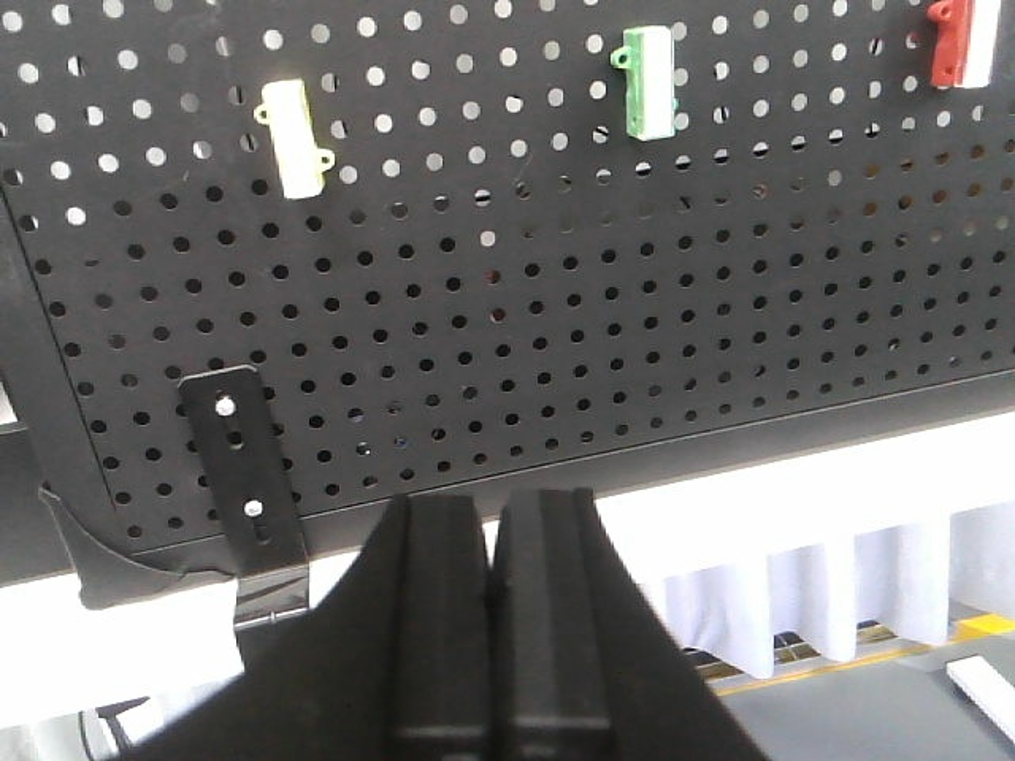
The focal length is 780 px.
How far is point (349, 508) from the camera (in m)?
0.331
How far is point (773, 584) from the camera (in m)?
1.306
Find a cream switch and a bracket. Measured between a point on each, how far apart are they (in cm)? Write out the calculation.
Cream switch: pixel (295, 138), depth ≈ 26.4 cm
Bracket: pixel (241, 462), depth ≈ 31.3 cm
Gap across the image ≈ 12.1 cm
Depth gap = 31.3 - 26.4 = 4.9 cm
Straight-line distance = √(gap across the image² + depth gap²) = √(12.1² + 4.9²) = 13.1 cm
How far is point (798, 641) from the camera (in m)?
1.352
